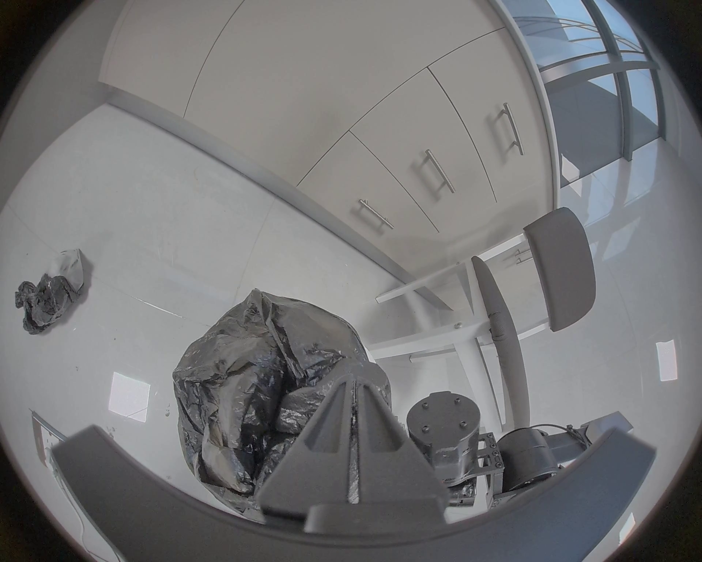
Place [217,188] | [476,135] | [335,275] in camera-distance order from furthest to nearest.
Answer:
[335,275] → [217,188] → [476,135]

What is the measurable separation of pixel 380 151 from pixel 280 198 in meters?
0.36

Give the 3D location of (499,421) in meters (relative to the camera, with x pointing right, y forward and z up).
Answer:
(0.326, 0.286, -0.307)

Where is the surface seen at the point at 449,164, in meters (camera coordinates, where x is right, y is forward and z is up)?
(0.254, 0.407, 0.304)

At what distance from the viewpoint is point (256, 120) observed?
32.2cm

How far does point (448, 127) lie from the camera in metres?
0.33

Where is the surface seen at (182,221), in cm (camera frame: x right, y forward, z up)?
(-38.6, 33.4, 13.8)

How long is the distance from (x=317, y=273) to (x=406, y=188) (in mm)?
368

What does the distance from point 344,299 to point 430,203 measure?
41.7 cm

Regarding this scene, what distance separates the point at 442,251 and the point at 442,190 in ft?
0.96

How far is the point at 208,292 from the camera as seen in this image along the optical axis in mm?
343

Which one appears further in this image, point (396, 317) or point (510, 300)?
point (510, 300)

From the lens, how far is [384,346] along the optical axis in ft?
1.24

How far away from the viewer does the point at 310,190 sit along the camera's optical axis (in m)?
0.50

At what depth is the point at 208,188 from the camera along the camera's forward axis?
39.8cm

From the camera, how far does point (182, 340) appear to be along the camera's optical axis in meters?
0.28

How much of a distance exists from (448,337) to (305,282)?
16.01 inches

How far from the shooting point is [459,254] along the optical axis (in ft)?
2.35

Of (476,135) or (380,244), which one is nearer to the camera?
(476,135)

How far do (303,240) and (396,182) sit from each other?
0.33 meters

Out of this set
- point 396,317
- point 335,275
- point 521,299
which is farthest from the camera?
point 521,299

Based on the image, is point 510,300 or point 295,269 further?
point 510,300

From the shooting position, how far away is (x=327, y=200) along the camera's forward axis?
534 millimetres
